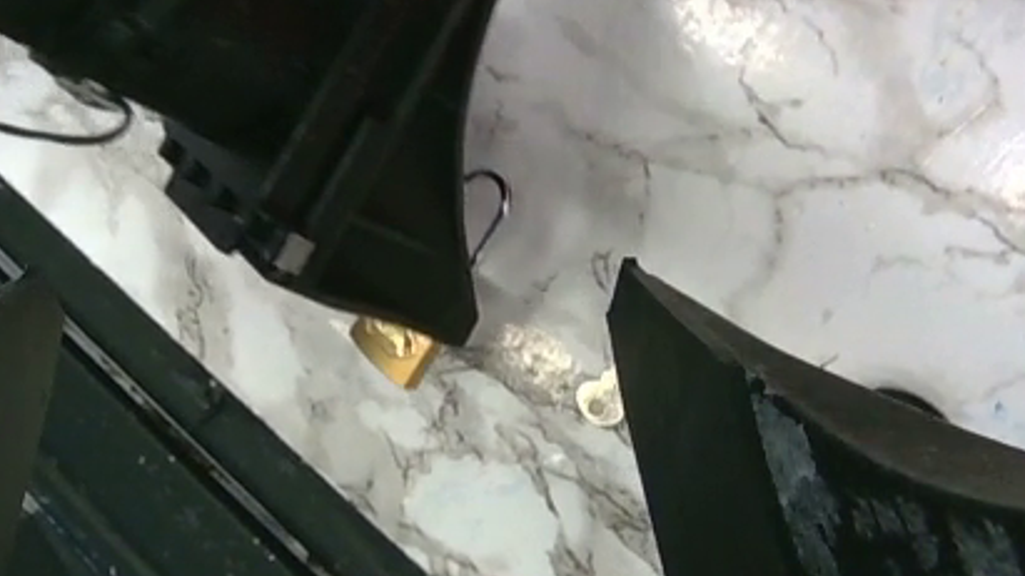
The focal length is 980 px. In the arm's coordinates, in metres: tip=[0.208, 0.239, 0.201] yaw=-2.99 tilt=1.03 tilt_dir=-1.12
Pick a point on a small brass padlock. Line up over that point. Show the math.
Small brass padlock: pixel (400, 350)
Going straight down, the gripper lands at: (608, 275)
Gap right in the picture ≈ -0.060 m
Gap up in the picture ≈ -0.022 m
Picture right, in the arm's axes = (cos(yaw), sin(yaw)) = (cos(-2.99), sin(-2.99)) = (-0.989, -0.151)
Picture up, in the arm's axes = (-sin(yaw), cos(yaw)) = (0.151, -0.989)
Move = gap right × picture right + gap up × picture up = -0.060 × (-0.989, -0.151) + (-0.022) × (0.151, -0.989) = (0.056, 0.031) m
Target = tip + move = (0.208, 0.239) + (0.056, 0.031) = (0.264, 0.270) m
Distance to move = √(0.056² + 0.031²) = 0.064 m
Lined up before the move (within 0.02 m)? 0.064 ≥ 0.02, so no
